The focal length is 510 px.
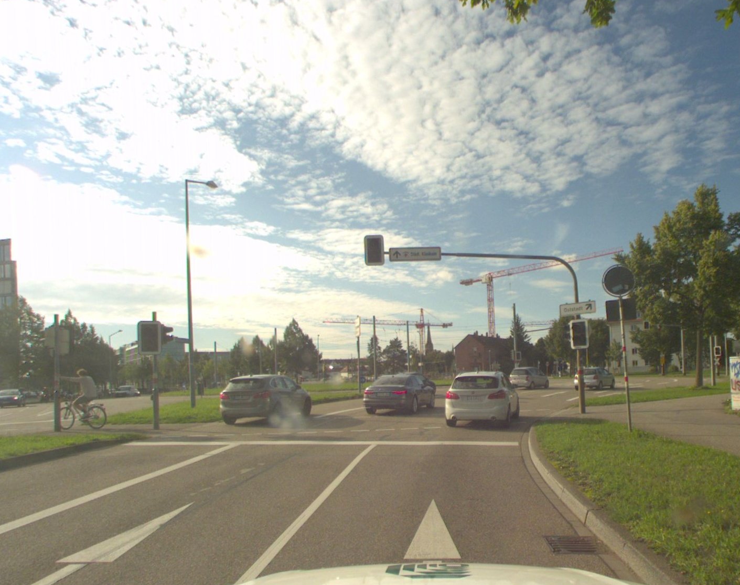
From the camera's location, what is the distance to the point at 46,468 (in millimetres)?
9045

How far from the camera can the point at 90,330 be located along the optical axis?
7796 centimetres

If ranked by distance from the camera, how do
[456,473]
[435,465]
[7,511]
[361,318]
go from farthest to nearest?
[361,318]
[435,465]
[456,473]
[7,511]

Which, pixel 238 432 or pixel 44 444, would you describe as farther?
pixel 238 432

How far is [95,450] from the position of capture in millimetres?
11063

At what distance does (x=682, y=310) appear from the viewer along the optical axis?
24.5 m

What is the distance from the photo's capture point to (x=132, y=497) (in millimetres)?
6637

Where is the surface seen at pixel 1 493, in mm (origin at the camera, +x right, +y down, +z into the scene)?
(-4936, 2703, 7104)

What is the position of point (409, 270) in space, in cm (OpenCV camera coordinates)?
(144, -70, 1752)

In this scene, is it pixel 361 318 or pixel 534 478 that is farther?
pixel 361 318

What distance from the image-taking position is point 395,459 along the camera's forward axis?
8.76m

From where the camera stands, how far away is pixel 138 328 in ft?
51.4

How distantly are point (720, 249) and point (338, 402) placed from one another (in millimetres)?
19543

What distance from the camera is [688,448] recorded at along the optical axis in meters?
7.22

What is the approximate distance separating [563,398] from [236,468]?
19807 mm

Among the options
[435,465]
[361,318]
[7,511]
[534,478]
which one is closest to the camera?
[7,511]

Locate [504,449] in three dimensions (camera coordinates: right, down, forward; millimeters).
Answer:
(2643, 3010, 9405)

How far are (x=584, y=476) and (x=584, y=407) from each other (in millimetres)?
13430

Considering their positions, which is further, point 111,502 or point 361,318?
point 361,318

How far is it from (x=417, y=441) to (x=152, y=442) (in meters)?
6.38

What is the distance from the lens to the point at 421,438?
1137 cm

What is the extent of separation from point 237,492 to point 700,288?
22.8m

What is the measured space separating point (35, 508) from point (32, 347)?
2786 inches
